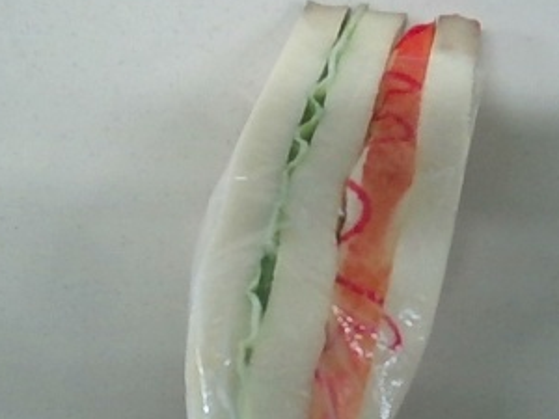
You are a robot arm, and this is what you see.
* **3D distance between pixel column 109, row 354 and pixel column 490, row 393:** 121 mm
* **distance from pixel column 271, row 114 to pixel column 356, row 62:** 25 mm
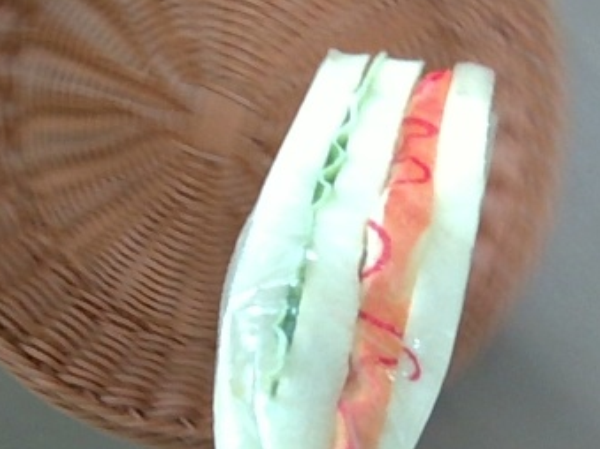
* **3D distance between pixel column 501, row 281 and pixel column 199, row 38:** 180 mm
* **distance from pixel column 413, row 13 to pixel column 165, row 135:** 129 mm
